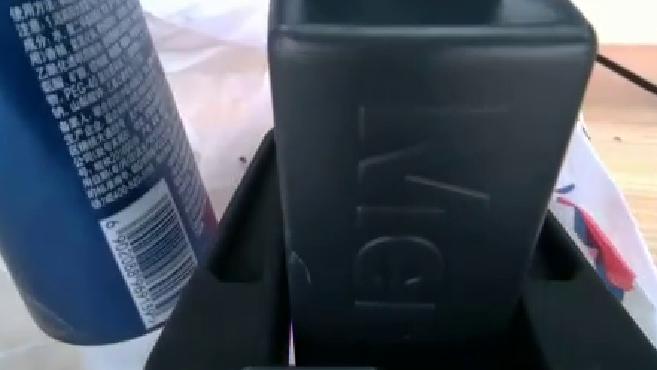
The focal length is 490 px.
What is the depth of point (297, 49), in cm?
5.2
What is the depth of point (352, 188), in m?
0.062
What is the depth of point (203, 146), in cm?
22.7
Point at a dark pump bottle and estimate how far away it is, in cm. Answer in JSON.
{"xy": [431, 44], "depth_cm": 5.2}
